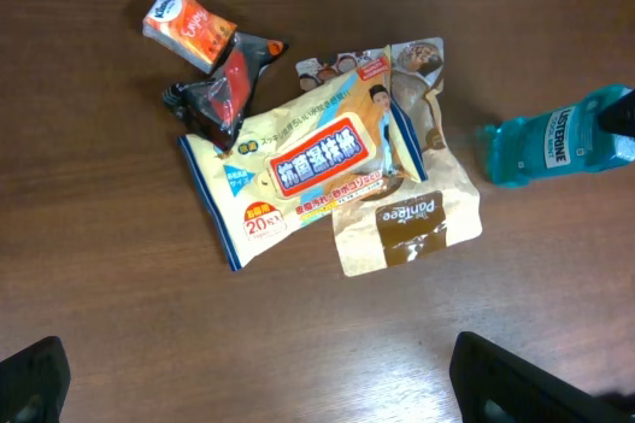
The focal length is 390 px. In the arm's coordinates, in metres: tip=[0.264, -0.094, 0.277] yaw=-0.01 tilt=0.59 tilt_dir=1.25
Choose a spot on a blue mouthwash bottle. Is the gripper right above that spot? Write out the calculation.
Blue mouthwash bottle: at (557, 144)
Where the gripper would land: (199, 281)
Error right in the image ≈ 0.331 m
Error up in the image ≈ 0.135 m
Image right, in the arm's axes = (cos(yaw), sin(yaw)) = (cos(-0.01), sin(-0.01)) = (1.000, -0.010)
Image up, in the arm's axes = (-sin(yaw), cos(yaw)) = (0.010, 1.000)
Move = error right · image right + error up · image up = 0.331 · (1.000, -0.010) + 0.135 · (0.010, 1.000) = (0.332, 0.132) m
Target = tip + move = (0.264, -0.094) + (0.332, 0.132) = (0.596, 0.038) m
Distance to move = √(0.332² + 0.132²) = 0.357 m
Lined up (within 0.02 m)? 0.357 ≥ 0.02, so no
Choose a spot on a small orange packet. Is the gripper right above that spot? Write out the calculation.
Small orange packet: at (182, 25)
Where the gripper would land: (199, 281)
Error right in the image ≈ -0.024 m
Error up in the image ≈ 0.233 m
Image right, in the arm's axes = (cos(yaw), sin(yaw)) = (cos(-0.01), sin(-0.01)) = (1.000, -0.010)
Image up, in the arm's axes = (-sin(yaw), cos(yaw)) = (0.010, 1.000)
Move = error right · image right + error up · image up = -0.024 · (1.000, -0.010) + 0.233 · (0.010, 1.000) = (-0.022, 0.233) m
Target = tip + move = (0.264, -0.094) + (-0.022, 0.233) = (0.242, 0.139) m
Distance to move = √((-0.022)² + 0.233²) = 0.234 m
Lined up (within 0.02 m)? 0.234 ≥ 0.02, so no
